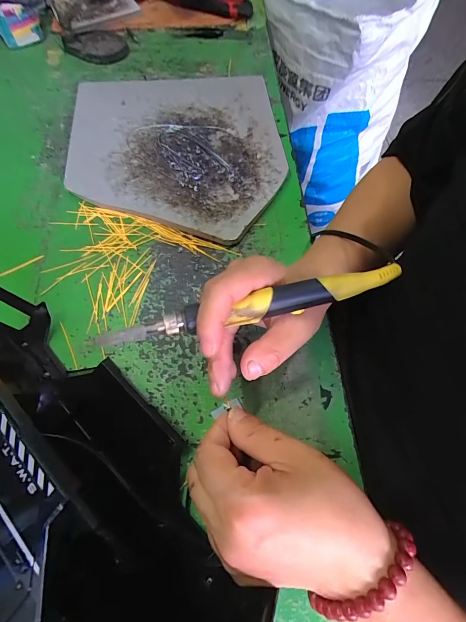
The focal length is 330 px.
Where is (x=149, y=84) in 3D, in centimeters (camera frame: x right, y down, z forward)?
(-11.8, -32.0, 47.0)

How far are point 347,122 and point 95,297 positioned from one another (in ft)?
2.031

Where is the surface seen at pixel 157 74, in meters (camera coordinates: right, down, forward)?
(-0.110, -0.346, 0.487)

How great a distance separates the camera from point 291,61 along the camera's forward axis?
22.46 inches

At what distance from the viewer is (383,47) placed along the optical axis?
0.530 m

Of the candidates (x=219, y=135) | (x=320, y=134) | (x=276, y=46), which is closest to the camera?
(x=219, y=135)

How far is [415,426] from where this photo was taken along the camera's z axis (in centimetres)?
27.8

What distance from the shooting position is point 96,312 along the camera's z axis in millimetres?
315

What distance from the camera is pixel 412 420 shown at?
0.280m

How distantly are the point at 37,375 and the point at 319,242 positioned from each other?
265 mm

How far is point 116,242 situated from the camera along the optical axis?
349 mm

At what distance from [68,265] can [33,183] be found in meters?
0.136

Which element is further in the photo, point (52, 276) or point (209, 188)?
point (209, 188)

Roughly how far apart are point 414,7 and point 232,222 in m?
0.469

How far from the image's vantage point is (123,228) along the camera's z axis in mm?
359

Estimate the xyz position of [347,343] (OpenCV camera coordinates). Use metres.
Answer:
(0.106, 0.030, 0.309)

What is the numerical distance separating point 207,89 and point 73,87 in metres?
0.200

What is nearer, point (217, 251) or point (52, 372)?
point (52, 372)

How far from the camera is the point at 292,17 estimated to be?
519 millimetres

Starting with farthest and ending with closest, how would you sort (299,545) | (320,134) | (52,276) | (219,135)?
(320,134)
(219,135)
(52,276)
(299,545)

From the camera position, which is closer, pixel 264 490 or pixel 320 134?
pixel 264 490

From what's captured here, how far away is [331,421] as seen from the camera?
276 millimetres

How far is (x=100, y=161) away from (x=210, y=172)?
13.3cm
